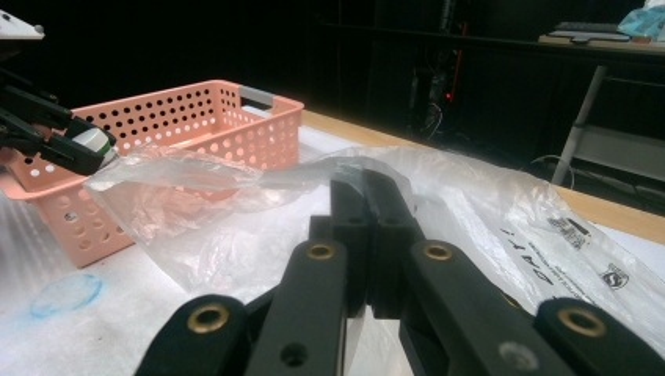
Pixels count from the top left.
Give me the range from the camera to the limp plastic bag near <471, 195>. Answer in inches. About 13.1 in
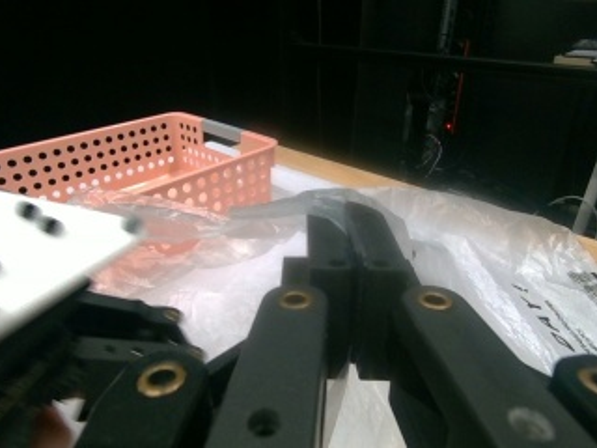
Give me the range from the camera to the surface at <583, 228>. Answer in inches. About 58.2 in
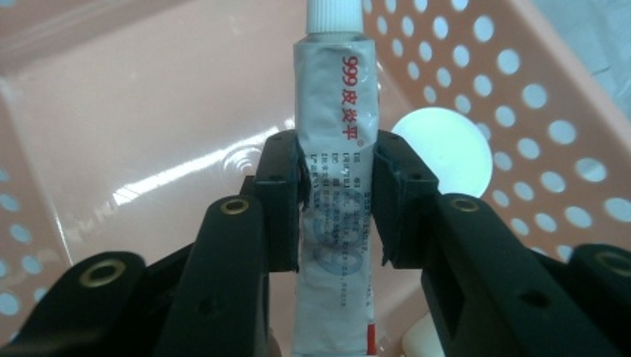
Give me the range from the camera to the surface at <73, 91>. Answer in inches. About 6.9 in
